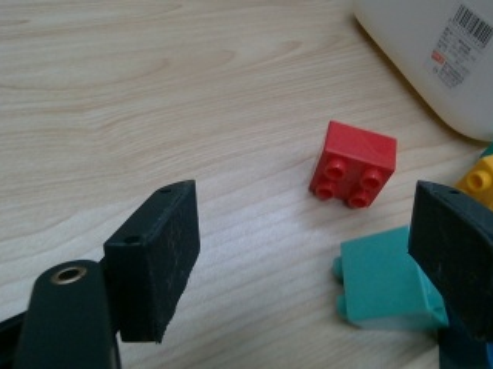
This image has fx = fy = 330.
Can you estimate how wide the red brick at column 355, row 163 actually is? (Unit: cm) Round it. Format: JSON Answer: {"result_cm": 3}
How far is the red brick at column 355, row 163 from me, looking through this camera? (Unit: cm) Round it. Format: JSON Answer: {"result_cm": 14}
